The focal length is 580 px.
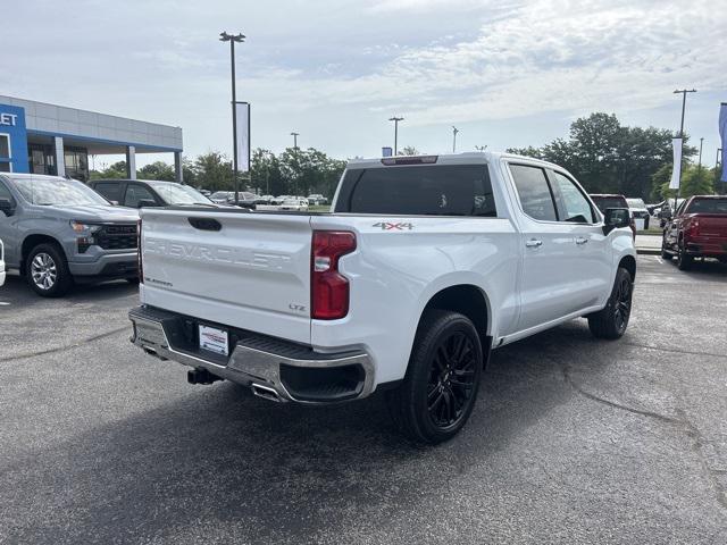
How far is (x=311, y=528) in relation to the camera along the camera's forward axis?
2758 mm

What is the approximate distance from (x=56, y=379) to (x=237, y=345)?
2.63 m

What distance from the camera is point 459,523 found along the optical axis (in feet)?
9.20

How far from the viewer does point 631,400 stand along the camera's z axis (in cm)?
454

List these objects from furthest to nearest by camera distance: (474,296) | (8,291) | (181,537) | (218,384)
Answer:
(8,291), (218,384), (474,296), (181,537)

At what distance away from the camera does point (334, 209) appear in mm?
5141

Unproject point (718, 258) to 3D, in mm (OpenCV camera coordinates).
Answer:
(7493, -300, 12180)

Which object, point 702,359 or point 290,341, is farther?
point 702,359

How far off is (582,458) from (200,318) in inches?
98.1

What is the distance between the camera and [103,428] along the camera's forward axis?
390 cm

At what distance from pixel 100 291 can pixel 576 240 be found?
719 centimetres

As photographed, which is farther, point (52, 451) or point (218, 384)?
point (218, 384)

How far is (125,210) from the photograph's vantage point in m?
9.19

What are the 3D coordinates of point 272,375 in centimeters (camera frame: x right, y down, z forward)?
(-47, 53, 297)

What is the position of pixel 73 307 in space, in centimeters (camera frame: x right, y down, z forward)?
(-392, 47, 779)

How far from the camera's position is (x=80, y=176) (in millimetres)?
40344

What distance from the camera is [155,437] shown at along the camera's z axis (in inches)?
148

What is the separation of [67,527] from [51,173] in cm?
3808

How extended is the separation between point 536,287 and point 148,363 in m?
3.51

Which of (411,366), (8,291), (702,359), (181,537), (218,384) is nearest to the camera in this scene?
(181,537)

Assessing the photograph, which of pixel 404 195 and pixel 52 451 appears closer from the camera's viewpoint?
pixel 52 451

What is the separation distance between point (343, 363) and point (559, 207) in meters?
3.14

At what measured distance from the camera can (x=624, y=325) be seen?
6605mm
